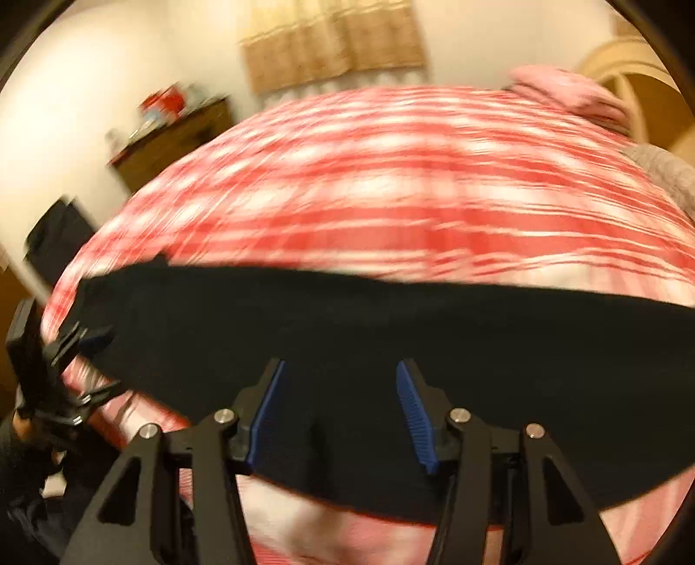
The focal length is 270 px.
(1) How far is the pants @ (x=391, y=330) from where the picture was taken? Measure in millimetres.
Solution: It's 157 mm away.
(2) Farther one, the surface at (x=214, y=436) or the dark wooden dresser @ (x=174, y=139)?
Solution: The dark wooden dresser @ (x=174, y=139) sits farther back.
(3) I want the one farther from the camera, the surface at (x=230, y=448) or the surface at (x=245, y=303).
Solution: The surface at (x=245, y=303), by depth.
(4) What is the Euclidean distance between the dark wooden dresser @ (x=174, y=139) and the pants @ (x=391, y=330)? Measure in millimetres.
Solution: Approximately 2364 mm.
(5) Which is closest to the camera between the surface at (x=259, y=395) and the surface at (x=508, y=240)?
Solution: The surface at (x=259, y=395), by the look of it.
(6) Say which is more distant from the camera: the surface at (x=275, y=147) or the surface at (x=249, y=204).
Solution: Farther: the surface at (x=275, y=147)
